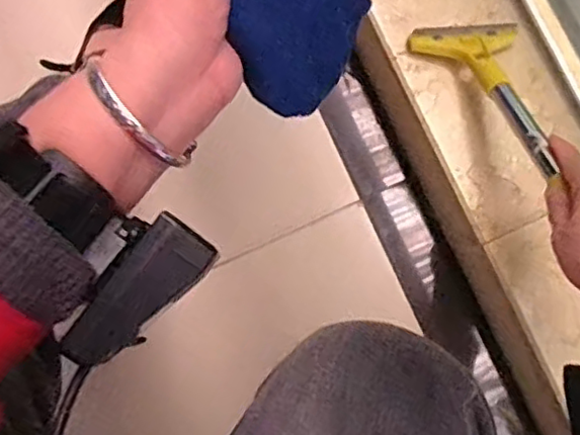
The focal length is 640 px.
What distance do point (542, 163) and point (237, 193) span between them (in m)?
0.317

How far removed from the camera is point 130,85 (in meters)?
0.261

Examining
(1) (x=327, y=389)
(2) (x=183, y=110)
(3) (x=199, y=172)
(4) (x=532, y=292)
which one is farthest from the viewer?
(3) (x=199, y=172)

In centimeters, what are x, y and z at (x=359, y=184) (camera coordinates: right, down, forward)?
(7.6, -3.7, 68.4)

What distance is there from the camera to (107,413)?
2.161 feet

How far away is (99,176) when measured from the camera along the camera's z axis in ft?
0.858

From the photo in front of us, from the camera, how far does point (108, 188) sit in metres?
0.266

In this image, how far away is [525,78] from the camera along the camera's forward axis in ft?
1.837

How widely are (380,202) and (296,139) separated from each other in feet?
0.375

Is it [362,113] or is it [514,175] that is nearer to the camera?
[514,175]

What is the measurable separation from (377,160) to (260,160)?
4.92 inches

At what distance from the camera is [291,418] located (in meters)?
0.339

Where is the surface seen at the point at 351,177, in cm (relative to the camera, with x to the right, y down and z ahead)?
(6.7, -4.5, 68.3)

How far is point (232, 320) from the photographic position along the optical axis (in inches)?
27.31

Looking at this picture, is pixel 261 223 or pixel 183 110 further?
pixel 261 223

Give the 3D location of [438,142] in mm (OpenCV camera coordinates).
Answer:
(134, -69, 563)

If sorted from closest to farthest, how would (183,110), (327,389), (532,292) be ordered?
1. (183,110)
2. (327,389)
3. (532,292)

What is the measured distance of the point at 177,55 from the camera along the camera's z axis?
0.884 ft

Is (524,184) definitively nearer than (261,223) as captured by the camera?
Yes

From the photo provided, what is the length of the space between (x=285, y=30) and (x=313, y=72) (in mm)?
28

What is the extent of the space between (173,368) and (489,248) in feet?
1.110

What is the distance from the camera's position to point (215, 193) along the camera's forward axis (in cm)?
66.9

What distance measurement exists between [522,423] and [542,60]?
34.7 cm
